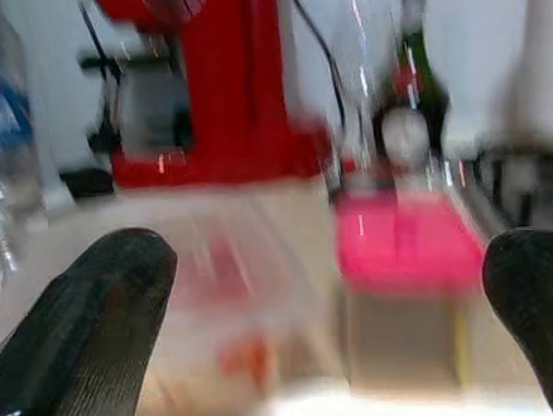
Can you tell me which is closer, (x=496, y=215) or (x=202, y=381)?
(x=202, y=381)

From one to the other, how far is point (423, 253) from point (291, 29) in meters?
0.44

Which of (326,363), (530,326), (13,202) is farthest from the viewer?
(13,202)

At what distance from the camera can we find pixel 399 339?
0.719 feet

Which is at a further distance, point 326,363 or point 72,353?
point 326,363

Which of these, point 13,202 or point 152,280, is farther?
point 13,202

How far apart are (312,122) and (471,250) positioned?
0.42 m

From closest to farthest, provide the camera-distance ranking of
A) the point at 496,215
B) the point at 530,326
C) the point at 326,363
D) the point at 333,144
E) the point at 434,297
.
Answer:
the point at 530,326
the point at 434,297
the point at 326,363
the point at 496,215
the point at 333,144

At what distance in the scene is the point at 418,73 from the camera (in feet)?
1.98

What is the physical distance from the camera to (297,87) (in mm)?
632

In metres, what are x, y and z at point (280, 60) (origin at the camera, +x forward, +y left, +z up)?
(0.565, -0.004, 0.164)

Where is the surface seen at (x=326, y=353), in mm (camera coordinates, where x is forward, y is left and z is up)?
(260, -25, -74)

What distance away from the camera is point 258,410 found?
22.7 centimetres

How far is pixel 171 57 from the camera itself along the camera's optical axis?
617mm

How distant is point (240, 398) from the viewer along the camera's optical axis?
0.734 feet

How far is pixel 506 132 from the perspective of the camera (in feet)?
2.28

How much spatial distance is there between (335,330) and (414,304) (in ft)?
0.26

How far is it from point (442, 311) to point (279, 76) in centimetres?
41.2

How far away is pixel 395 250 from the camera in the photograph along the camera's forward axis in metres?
0.22

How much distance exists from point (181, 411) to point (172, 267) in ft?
0.47

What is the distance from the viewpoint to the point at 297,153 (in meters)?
0.57

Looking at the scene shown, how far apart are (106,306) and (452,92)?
2.293ft

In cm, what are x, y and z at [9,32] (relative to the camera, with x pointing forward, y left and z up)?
(33.7, 17.5, 11.5)
